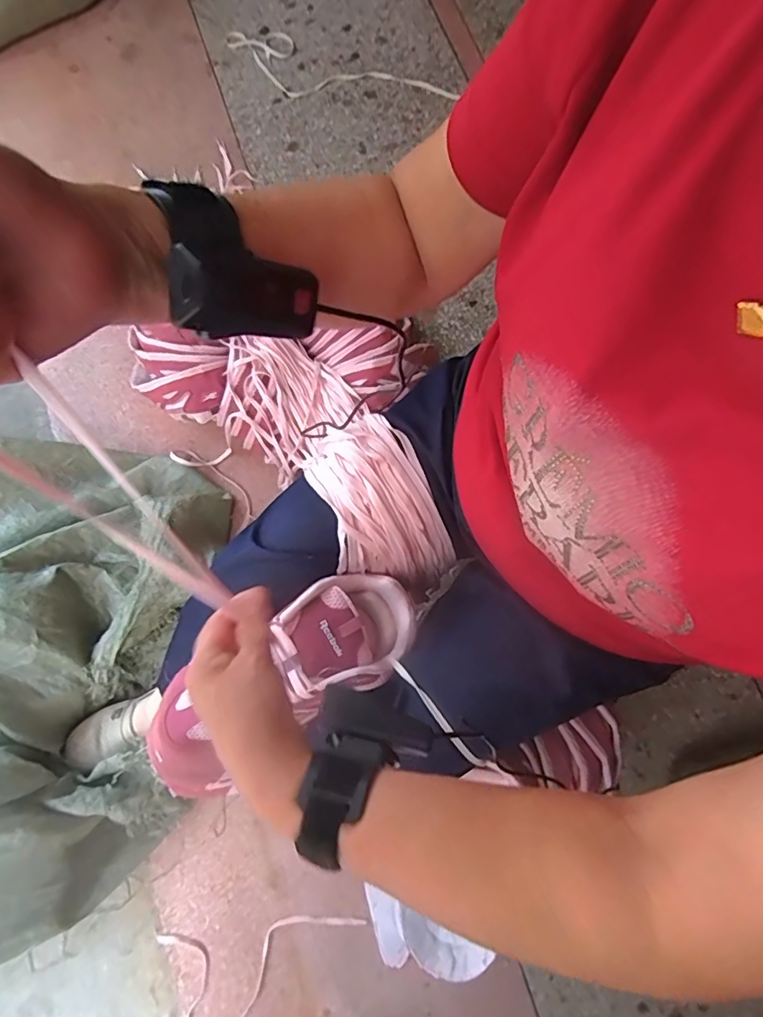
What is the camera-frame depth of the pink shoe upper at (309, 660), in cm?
48.7
